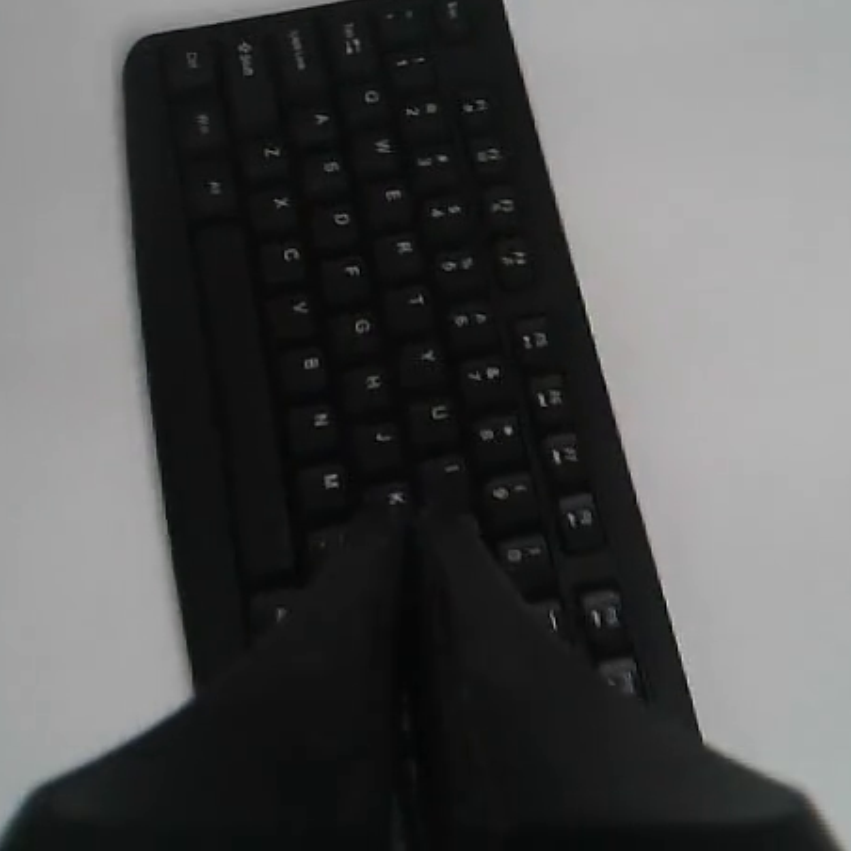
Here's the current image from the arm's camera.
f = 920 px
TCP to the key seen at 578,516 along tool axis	14.6 cm
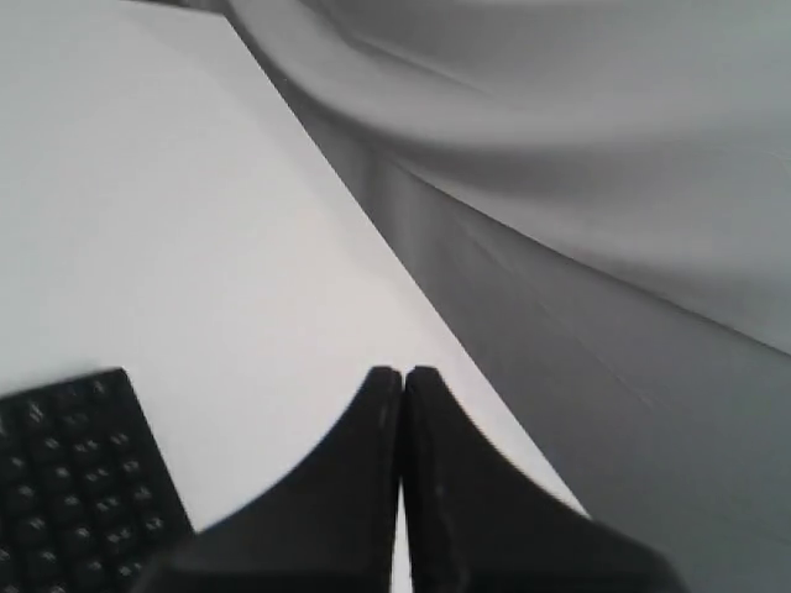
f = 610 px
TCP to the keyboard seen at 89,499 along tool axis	18.3 cm
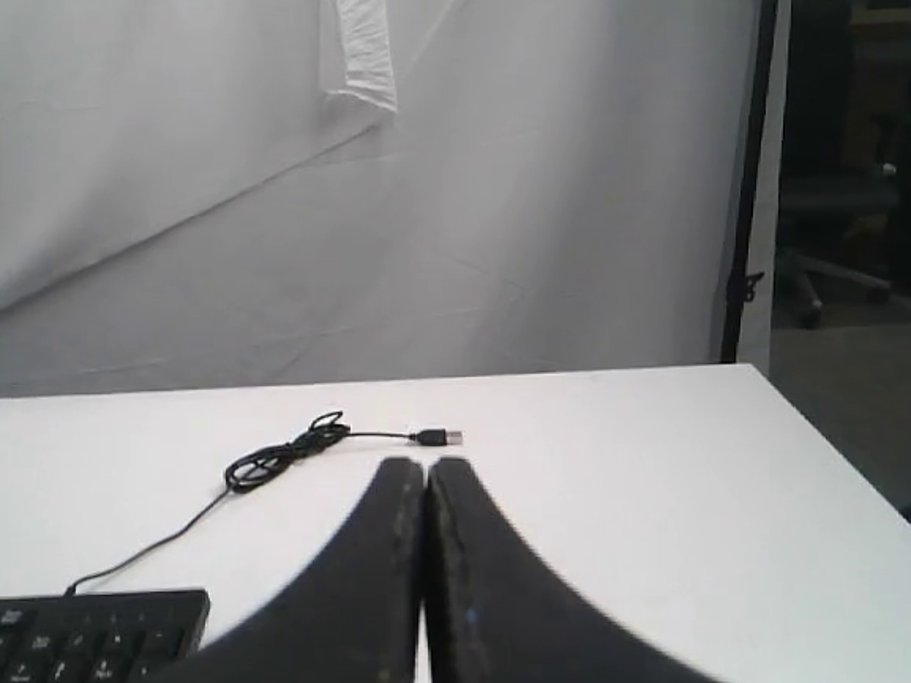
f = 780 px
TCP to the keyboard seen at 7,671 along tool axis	18.3 cm
